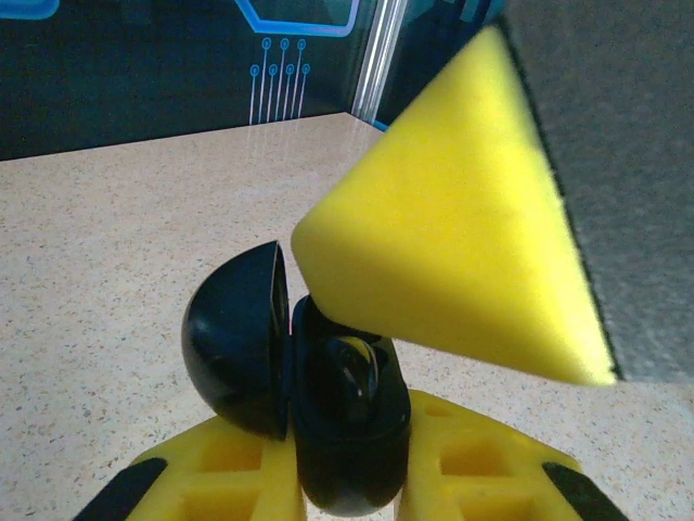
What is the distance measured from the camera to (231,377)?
0.06m

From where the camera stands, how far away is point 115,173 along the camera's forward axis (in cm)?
49.1

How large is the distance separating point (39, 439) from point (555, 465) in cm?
29.4

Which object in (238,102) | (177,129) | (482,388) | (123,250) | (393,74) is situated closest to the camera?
(482,388)

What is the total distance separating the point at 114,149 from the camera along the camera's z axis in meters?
0.54

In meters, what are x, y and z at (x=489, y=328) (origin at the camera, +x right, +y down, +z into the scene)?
(0.015, 0.007, 0.043)

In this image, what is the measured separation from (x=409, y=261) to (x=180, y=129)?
2.104 feet

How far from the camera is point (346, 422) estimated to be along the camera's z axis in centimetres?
6.5

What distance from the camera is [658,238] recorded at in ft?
0.12

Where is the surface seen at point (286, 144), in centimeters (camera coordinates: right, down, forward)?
(-9.4, -18.0, 66.4)

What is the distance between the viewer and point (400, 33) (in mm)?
787

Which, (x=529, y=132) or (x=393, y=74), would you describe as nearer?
(x=529, y=132)

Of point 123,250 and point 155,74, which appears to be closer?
point 123,250

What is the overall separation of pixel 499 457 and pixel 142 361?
0.30m

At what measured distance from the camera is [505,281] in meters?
0.04

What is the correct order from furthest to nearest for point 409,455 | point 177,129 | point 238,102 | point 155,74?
1. point 238,102
2. point 177,129
3. point 155,74
4. point 409,455

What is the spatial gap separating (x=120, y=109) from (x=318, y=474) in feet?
1.92

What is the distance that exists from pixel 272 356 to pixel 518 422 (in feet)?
1.09

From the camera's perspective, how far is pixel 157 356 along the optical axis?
0.31 meters

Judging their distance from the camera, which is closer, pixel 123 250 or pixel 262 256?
pixel 262 256

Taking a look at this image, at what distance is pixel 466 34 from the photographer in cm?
71.3

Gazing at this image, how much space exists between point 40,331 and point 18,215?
0.16 m

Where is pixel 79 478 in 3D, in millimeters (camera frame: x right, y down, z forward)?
(-152, 124, 237)
